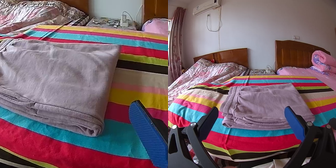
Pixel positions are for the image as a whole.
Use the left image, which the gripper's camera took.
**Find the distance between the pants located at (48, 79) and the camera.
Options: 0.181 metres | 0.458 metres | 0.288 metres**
0.288 metres

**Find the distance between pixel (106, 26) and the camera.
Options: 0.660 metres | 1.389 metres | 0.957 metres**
1.389 metres

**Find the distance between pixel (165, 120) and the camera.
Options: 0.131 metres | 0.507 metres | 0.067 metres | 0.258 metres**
0.258 metres

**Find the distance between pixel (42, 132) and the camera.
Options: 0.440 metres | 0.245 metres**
0.245 metres

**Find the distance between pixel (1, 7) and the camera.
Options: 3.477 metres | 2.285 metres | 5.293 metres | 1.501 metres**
1.501 metres

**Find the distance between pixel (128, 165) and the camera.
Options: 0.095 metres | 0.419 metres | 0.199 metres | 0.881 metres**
0.199 metres

